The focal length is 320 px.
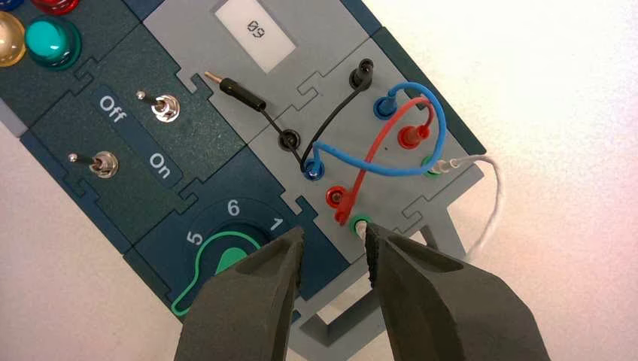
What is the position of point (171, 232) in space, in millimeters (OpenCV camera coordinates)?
(-93, 34, 203)

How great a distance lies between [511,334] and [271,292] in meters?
0.055

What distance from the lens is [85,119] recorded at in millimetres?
199

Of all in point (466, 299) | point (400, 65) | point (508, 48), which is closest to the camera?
point (466, 299)

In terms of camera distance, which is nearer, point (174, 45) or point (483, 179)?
point (174, 45)

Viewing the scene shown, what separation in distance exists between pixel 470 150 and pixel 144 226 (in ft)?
0.692

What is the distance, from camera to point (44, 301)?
0.983 ft

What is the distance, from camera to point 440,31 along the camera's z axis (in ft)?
0.904

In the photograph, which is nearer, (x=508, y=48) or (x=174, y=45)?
(x=174, y=45)

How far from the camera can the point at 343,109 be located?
0.645ft

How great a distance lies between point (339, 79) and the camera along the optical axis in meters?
0.195

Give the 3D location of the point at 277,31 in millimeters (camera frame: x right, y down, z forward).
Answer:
(-24, -91, 195)

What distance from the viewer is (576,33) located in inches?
10.75

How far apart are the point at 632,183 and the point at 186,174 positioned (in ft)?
1.210

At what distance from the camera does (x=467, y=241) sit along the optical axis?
0.945 feet

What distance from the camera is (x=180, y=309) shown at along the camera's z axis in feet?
0.612

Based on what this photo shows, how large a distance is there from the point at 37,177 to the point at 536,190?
1.480 feet

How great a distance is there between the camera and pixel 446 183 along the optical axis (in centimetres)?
19.8

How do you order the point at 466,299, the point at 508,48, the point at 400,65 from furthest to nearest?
the point at 508,48 → the point at 400,65 → the point at 466,299

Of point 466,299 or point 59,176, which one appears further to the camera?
point 59,176

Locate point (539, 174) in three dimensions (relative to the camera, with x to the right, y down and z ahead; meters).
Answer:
(0.197, -0.004, 0.282)

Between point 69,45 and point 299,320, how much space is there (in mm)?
221

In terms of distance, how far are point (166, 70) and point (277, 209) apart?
11.0cm
